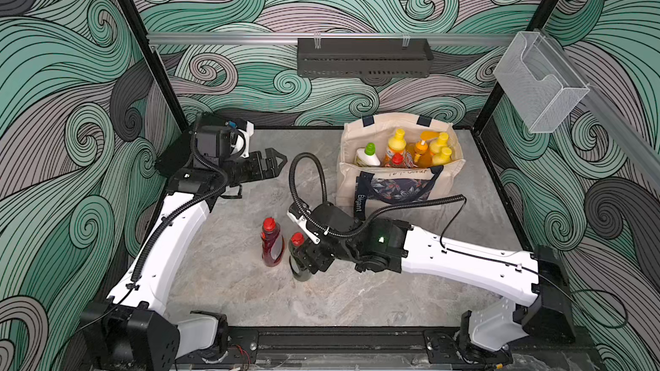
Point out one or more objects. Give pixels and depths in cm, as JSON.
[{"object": "red liquid bottle red cap", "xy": [273, 246], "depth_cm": 79.4}, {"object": "large orange dish soap bottle", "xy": [422, 155], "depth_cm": 92.6}, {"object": "yellow-green bottle red cap", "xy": [397, 161], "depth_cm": 89.1}]
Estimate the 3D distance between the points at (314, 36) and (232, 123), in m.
0.435
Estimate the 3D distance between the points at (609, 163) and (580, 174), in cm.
8.6
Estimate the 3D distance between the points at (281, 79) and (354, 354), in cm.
87.0
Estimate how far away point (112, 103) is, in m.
0.852
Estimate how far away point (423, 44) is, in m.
0.965
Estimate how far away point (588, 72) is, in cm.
77.4
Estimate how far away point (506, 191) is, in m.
1.099
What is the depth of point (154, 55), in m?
1.007
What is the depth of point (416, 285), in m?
0.850
